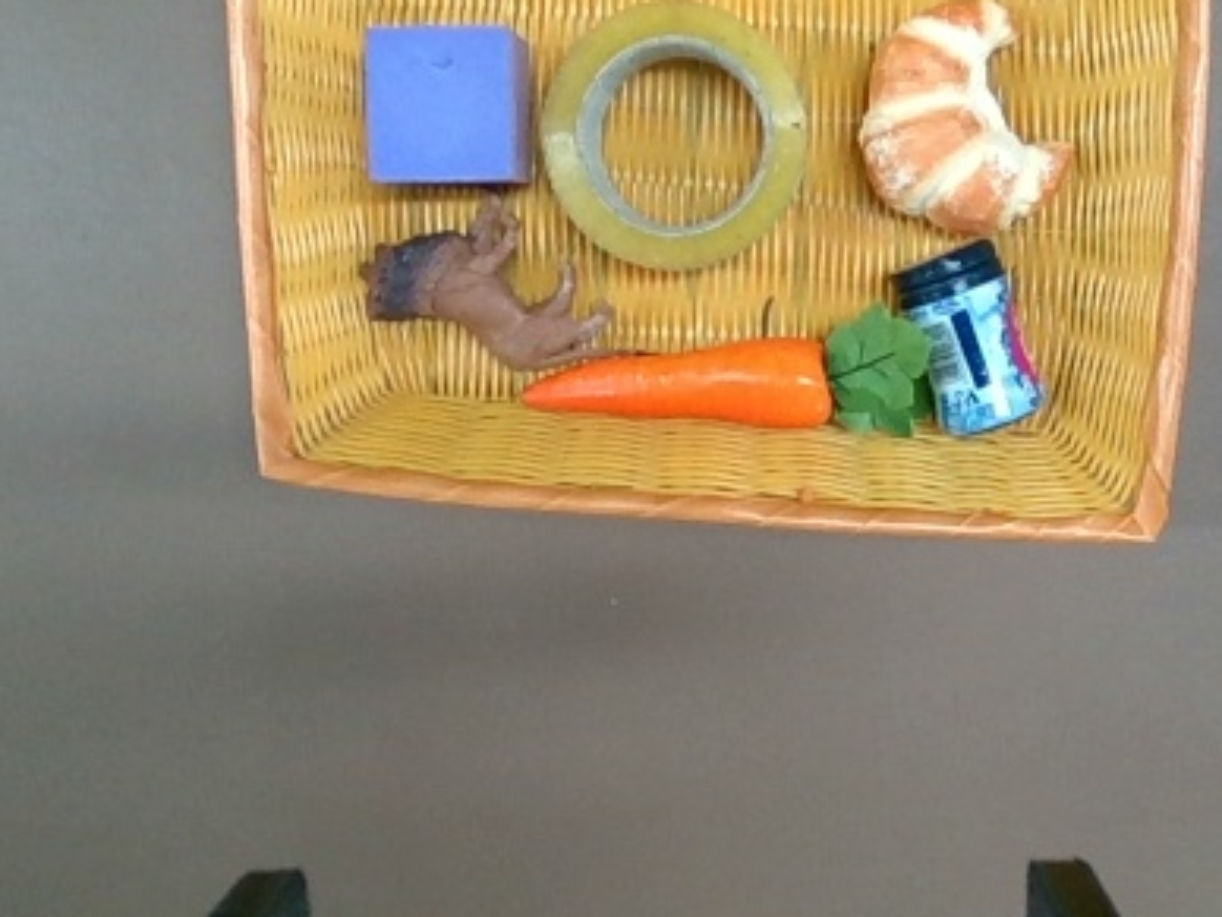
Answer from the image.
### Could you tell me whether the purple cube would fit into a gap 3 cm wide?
no

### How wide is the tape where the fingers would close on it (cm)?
11.0

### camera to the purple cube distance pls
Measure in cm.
49.5

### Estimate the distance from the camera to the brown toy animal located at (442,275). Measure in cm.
53.8

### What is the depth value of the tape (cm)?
50.2

